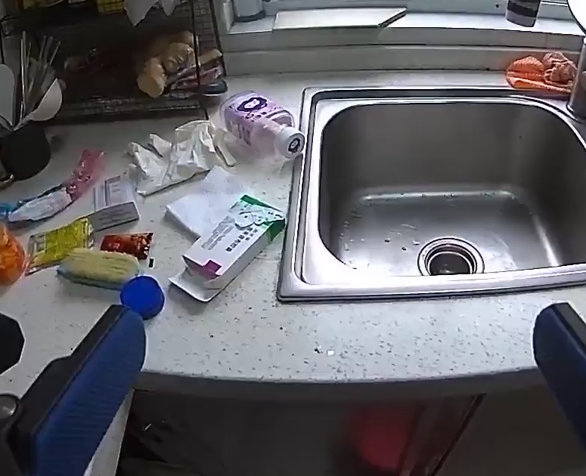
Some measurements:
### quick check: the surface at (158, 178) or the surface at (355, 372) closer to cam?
The surface at (355, 372)

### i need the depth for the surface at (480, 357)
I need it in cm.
39 cm

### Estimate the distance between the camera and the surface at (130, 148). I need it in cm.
66 cm

